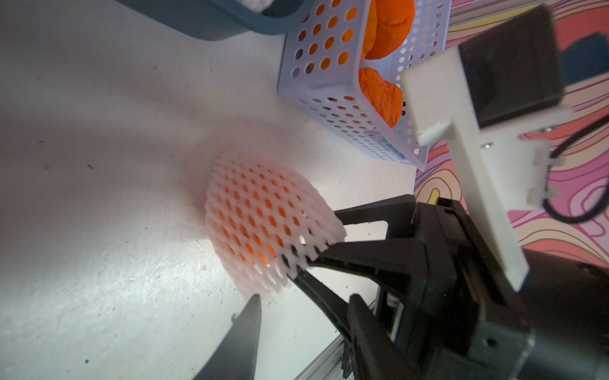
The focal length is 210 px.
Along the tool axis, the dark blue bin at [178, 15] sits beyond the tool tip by 5.8cm.
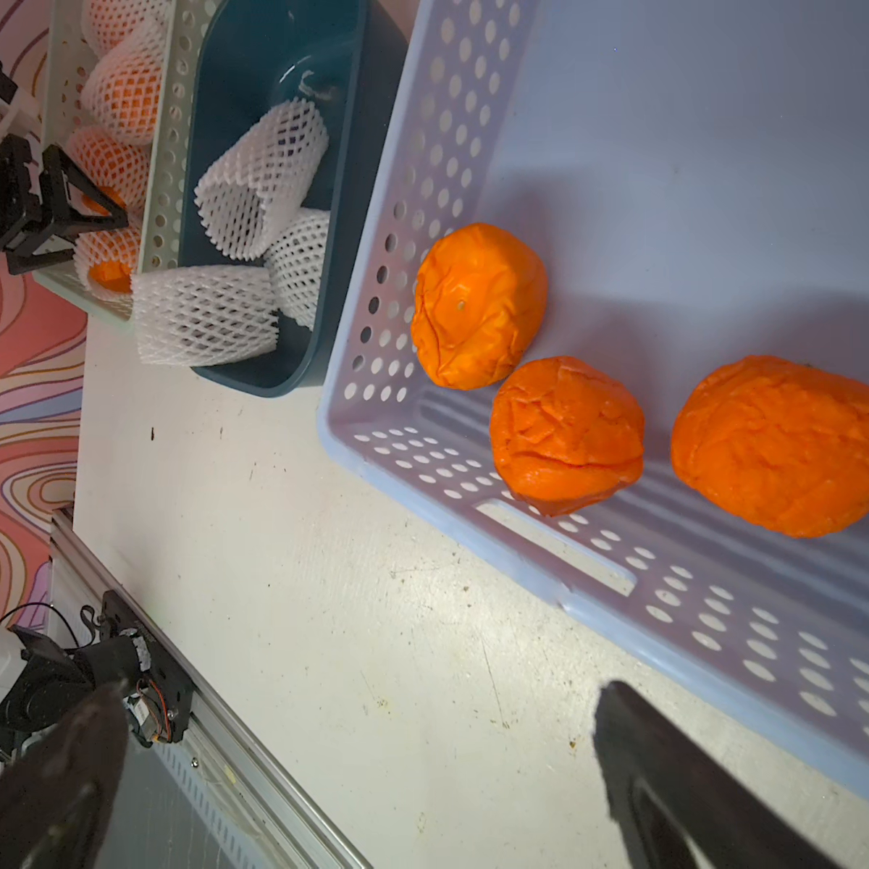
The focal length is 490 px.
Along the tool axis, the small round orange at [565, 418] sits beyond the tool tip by 12.2cm.
